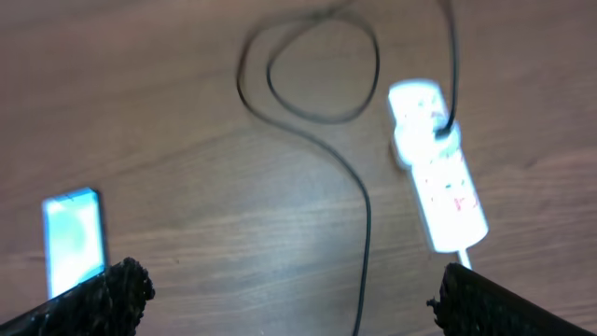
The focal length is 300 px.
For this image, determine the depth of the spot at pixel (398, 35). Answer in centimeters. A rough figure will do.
42 cm
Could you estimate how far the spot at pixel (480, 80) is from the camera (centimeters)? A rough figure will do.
39 cm
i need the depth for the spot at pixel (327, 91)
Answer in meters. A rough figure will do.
0.41 m
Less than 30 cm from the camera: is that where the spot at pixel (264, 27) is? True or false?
false
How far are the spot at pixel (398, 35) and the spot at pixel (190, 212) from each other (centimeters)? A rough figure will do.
37 cm
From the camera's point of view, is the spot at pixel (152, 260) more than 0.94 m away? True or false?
false
